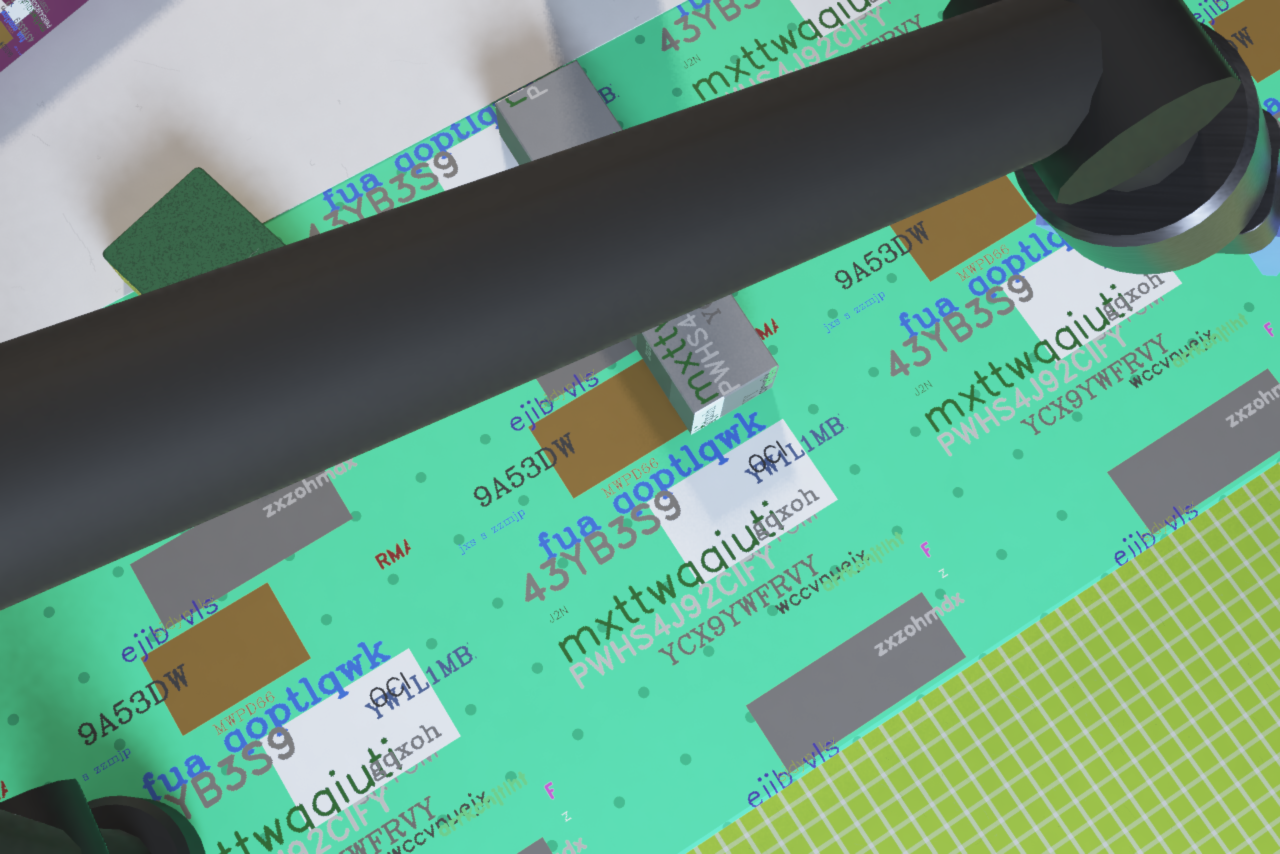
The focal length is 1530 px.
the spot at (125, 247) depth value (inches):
29.4
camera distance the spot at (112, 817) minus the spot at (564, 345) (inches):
14.7
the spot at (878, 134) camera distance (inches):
13.3
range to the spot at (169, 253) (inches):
29.4
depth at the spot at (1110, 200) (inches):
18.5
